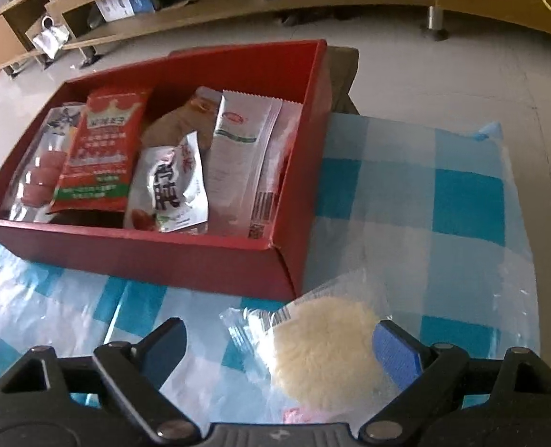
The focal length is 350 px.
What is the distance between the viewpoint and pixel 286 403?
15.2 cm

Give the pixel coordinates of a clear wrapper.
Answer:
(324,355)

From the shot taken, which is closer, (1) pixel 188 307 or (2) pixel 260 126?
(1) pixel 188 307

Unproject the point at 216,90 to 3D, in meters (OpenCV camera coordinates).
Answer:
(-0.053, -0.121, 0.303)

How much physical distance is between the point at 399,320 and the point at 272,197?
4.21 inches

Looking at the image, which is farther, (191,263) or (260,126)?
(260,126)

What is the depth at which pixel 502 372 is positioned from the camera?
6.6 centimetres

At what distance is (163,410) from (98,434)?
0.015m

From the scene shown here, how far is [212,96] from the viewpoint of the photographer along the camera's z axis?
0.987 ft

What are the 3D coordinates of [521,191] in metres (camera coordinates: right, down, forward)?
(0.413, -0.060, 0.493)

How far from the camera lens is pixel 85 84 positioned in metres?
0.316

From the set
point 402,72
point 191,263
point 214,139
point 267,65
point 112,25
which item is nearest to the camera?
point 191,263

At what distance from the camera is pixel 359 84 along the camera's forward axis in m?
0.691

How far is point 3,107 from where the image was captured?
120.9 cm

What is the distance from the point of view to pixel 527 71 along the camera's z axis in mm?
626

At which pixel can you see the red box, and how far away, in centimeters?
(133, 255), 19.6 centimeters

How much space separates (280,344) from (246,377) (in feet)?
0.179

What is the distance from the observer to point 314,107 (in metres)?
0.216

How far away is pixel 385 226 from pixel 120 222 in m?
0.178
